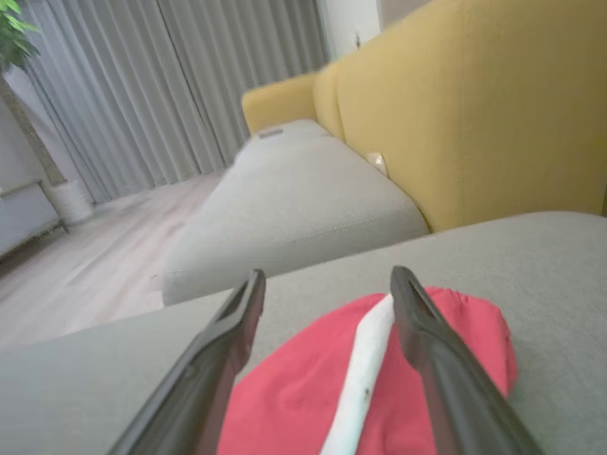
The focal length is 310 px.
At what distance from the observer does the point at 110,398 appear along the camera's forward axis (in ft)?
0.896

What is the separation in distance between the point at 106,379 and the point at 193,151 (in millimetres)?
3636

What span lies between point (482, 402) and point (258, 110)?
9.534 feet

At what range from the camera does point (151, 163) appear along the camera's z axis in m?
3.659

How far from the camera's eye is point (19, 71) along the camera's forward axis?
3.162 meters

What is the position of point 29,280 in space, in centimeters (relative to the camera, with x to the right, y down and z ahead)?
(-164.0, 31.7, 190.1)

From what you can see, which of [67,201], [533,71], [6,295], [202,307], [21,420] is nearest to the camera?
[21,420]

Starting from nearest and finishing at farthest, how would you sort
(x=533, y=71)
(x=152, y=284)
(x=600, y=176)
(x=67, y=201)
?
(x=533, y=71), (x=600, y=176), (x=152, y=284), (x=67, y=201)

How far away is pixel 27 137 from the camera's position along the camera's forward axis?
284.9cm

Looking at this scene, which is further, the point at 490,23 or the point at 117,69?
the point at 117,69

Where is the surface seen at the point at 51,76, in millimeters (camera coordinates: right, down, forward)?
(-2523, -1516, 3304)

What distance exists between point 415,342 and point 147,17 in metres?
4.008

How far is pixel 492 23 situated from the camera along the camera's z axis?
16.84 inches

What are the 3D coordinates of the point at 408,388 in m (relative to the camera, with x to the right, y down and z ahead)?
(0.056, 0.087, 0.157)

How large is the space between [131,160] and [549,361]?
13.459 feet

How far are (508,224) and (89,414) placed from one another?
0.503m

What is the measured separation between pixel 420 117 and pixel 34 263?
8.737ft

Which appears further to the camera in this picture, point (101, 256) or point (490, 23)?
point (101, 256)

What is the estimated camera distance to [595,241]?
307mm

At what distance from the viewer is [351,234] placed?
1.957ft

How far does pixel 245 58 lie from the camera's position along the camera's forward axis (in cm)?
334.5

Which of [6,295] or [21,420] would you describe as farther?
[6,295]

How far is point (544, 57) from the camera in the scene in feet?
1.421
